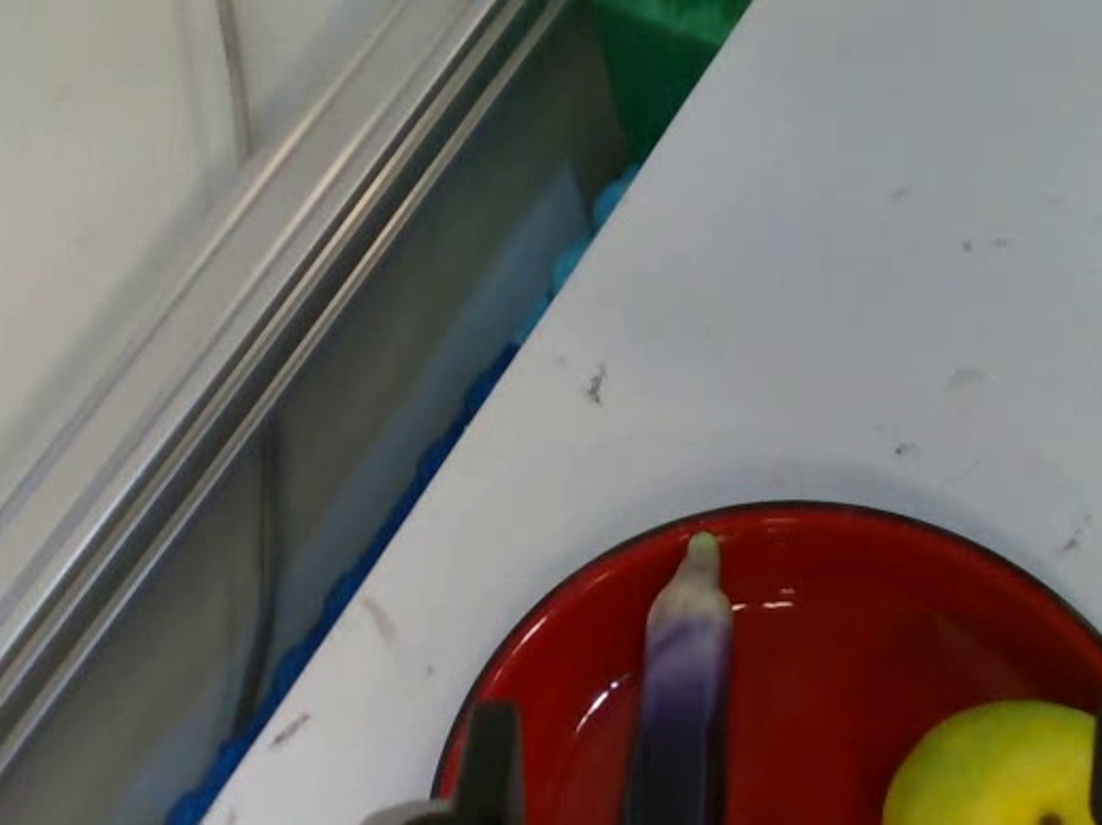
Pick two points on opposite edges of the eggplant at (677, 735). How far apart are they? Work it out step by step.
Real size: about 2.9 cm
Edges: (636, 734), (721, 737)
Size in the image = sqrt((721 - 636)^2 + (737 - 734)^2) = 85 px
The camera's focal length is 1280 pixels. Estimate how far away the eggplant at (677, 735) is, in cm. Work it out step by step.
Distance from the camera = focal length * real size / size in the image = 1280 * 2.9 / 85 = 43.7 cm
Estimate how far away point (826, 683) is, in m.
0.459
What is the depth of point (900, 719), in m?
0.450
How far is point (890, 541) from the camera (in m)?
0.444
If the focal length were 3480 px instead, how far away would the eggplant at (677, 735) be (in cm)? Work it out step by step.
Distance from the camera = focal length * real size / size in the image = 3480 * 2.9 / 85 = 118.7 cm
